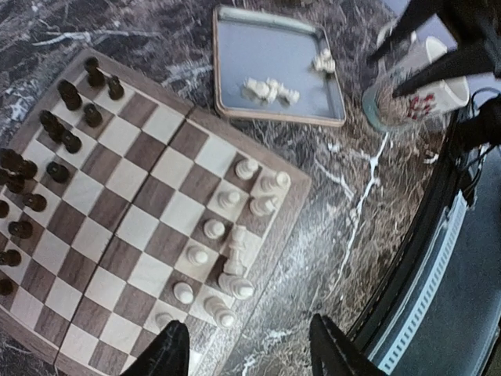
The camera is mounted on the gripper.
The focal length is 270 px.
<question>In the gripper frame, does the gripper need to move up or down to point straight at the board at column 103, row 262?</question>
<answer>down</answer>
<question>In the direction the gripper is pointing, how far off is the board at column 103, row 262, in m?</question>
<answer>approx. 0.095 m</answer>
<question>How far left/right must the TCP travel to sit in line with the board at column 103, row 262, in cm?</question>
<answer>12.2 cm left</answer>
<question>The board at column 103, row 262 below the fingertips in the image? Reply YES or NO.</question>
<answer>NO</answer>
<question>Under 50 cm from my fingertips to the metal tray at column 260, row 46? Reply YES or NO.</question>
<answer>YES</answer>
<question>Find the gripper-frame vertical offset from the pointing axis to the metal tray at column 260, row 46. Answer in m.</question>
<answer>0.128 m up</answer>
